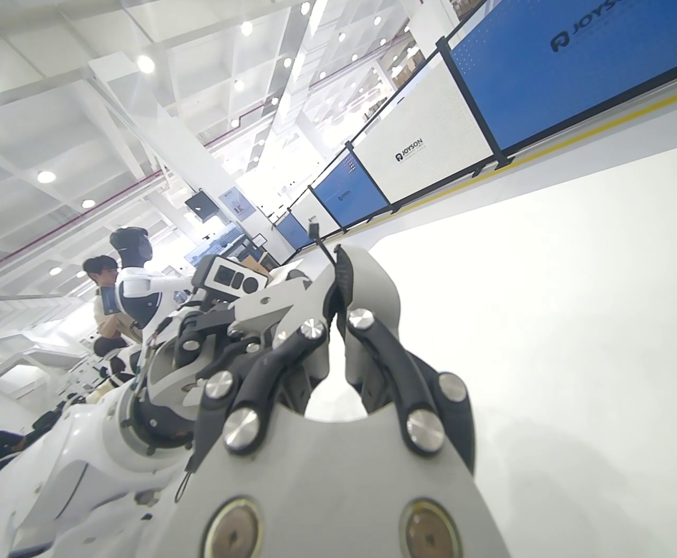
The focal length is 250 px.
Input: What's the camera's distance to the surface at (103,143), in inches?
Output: 215.6
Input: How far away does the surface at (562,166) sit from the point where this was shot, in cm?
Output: 155.8
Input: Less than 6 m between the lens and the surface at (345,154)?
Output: yes
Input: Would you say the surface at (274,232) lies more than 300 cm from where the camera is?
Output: yes
